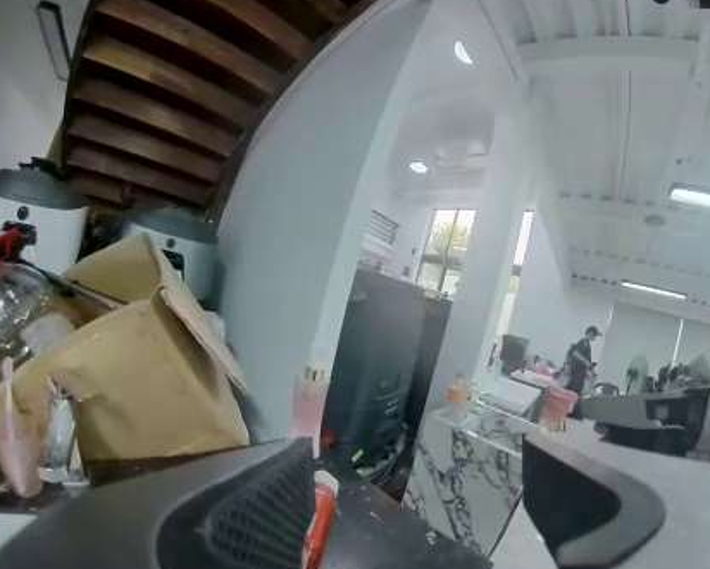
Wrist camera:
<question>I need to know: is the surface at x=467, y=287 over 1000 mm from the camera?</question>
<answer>yep</answer>
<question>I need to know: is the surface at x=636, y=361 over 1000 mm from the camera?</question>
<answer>yep</answer>
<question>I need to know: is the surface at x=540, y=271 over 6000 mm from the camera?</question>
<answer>nope</answer>
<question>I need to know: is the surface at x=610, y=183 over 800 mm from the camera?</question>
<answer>yep</answer>
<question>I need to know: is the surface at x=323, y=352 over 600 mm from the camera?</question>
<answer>yep</answer>
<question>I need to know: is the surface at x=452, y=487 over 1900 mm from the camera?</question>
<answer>nope</answer>
